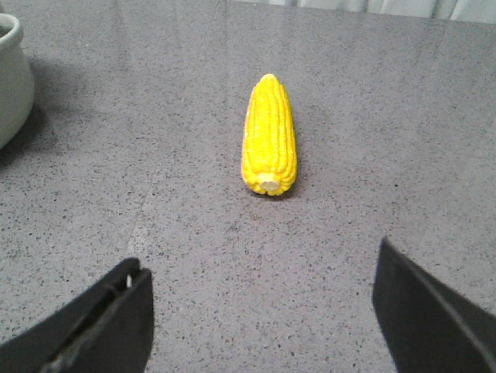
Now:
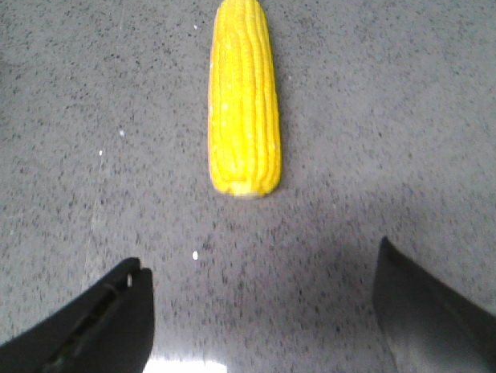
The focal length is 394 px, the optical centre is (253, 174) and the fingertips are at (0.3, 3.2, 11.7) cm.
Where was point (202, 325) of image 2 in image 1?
[225, 280]
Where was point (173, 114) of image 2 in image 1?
[215, 148]
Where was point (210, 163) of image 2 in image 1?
[243, 163]
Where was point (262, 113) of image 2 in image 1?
[284, 133]
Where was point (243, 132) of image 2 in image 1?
[270, 140]
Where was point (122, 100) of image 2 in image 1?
[178, 137]
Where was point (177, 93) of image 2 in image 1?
[219, 137]
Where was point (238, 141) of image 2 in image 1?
[266, 144]
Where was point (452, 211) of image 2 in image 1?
[434, 222]
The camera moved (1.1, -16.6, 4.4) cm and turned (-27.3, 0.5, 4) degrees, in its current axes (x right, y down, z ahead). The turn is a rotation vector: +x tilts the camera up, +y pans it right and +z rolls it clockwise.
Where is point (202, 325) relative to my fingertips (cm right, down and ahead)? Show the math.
Match in image 1: (225, 280)
Lens distortion: small
Corrected for the turn = (225, 280) rotated by (27.3, -0.5, -4) degrees = (223, 90)
Shift in y = 90 - 325 = -235 px
Pixels from centre = 90 - 174 = -84 px
Depth = (focal length * move down - pixels from centre * move ahead) / shift = (394 * (-16.6) - (-84) * 4.4) / (-235) = (-6540.4 - (-369.6)) / (-235) = -6170.8 / (-235) = 26.3 cm
Right of the camera ≈ -3.4 cm
Down from the camera ≈ 9.9 cm
From the fingertips = (right, down, depth) - fingertips = (-3.4, 9.9, 26.3) - (0.3, 3.2, 11.7) = (-3.7, 6.7, 14.6) cm
If I closed now, would that point be between the fingertips? no
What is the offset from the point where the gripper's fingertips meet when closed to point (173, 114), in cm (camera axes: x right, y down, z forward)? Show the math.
Match in image 1: (215, 148)
Lens distortion: small
Corrected for the turn = (215, 148) rotated by (27.3, -0.5, -4) degrees = (196, -60)
Shift in y = -60 - 114 = -174 px
Pixels from centre = -60 - 174 = -234 px
Depth = (focal length * move down - pixels from centre * move ahead) / shift = (394 * (-16.6) - (-234) * 4.4) / (-174) = (-6540.4 - (-1029.6)) / (-174) = -5510.8 / (-174) = 31.7 cm
Right of the camera = (x - centre x) * depth / focal length = (173 - 253) * 31.7 / 394 = -6.4 cm
Down from the camera = (y - centre y) * depth / focal length = (114 - 174) * 31.7 / 394 = -4.8 cm
From the fingertips = (right, down, depth) - fingertips = (-6.4, -4.8, 31.7) - (0.3, 3.2, 11.7) = (-6.7, -8.0, 20.0) cm
If I closed now, would that point be between the fingertips? no
